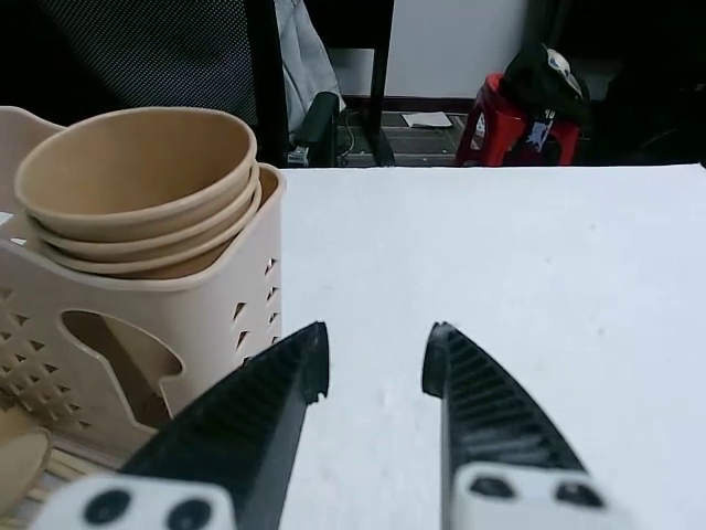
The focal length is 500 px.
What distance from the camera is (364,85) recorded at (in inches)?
80.88

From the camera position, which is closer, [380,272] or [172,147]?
[172,147]

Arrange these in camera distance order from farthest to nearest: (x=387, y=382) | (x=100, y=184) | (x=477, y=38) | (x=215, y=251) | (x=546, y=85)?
(x=477, y=38), (x=546, y=85), (x=387, y=382), (x=100, y=184), (x=215, y=251)

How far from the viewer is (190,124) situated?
0.186 m

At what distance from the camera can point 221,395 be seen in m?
0.108

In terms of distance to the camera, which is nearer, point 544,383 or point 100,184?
point 100,184

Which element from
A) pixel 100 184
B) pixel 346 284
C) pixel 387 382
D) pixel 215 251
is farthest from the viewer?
pixel 346 284

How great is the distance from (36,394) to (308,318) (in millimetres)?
162

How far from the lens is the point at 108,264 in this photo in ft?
0.482

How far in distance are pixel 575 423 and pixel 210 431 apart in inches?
10.33

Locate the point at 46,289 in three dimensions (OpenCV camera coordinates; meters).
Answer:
(-0.103, 0.008, 0.163)

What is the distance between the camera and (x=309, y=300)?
0.356m

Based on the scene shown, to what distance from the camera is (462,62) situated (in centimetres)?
200.5

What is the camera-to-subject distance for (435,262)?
1.301ft

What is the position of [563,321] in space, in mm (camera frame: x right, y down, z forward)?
(143, 40, 358)

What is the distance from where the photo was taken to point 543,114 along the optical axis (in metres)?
1.323

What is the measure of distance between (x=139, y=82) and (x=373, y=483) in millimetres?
589

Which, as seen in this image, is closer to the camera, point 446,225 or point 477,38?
point 446,225

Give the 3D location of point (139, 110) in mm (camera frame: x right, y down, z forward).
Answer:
(-82, -56, 182)

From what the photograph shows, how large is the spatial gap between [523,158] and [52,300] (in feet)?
4.699

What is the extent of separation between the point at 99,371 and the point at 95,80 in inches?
22.64

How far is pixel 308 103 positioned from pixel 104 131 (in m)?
0.797

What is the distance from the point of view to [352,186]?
466 mm
